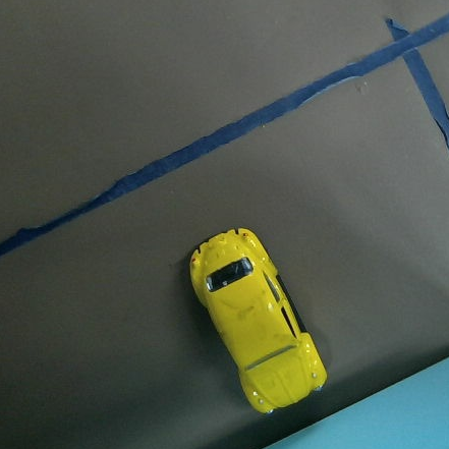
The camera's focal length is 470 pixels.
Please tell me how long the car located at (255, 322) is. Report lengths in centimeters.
Around 10.2 cm long.
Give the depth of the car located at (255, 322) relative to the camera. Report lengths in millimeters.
Maybe 246 mm.
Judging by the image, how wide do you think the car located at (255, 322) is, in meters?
The car located at (255, 322): about 0.042 m.
